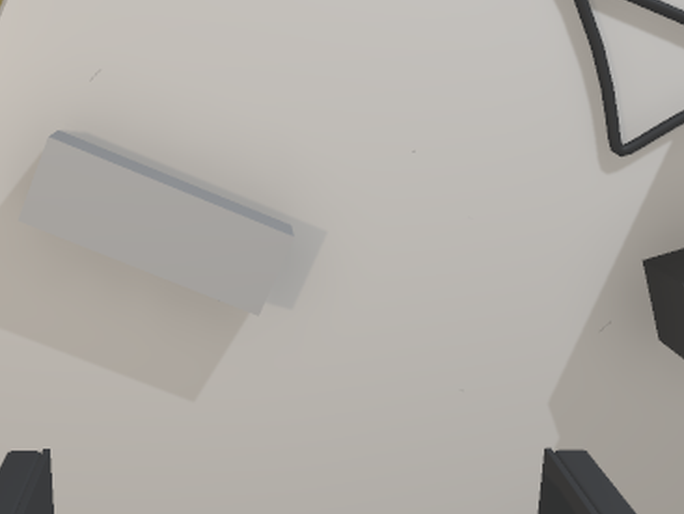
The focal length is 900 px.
### What is the depth value of the spot at pixel (97, 390)? Roughly is fine.
Looks like 0.41 m.

### What is the true 3D distance from the spot at pixel (97, 390) to the spot at pixel (509, 362)? Roughly is fine.
It comes to 0.19 m.

### Give me the range from the camera to the spot at pixel (485, 95). Roughly is fine.
The camera is 0.39 m from the spot at pixel (485, 95).

### Answer this for the image: the spot at pixel (146, 239) closer to the camera than the spot at pixel (509, 362)? Return a boolean.
true

### Camera-to-spot at pixel (73, 95) range? Roughly is fine.
About 0.37 m.

### What's the range from the camera to the spot at pixel (386, 375)? Roughly is fine.
Somewhere near 0.42 m.

### Checking: how far is the spot at pixel (431, 12) from my camera right now? Roughly is fine.
0.38 m, roughly.

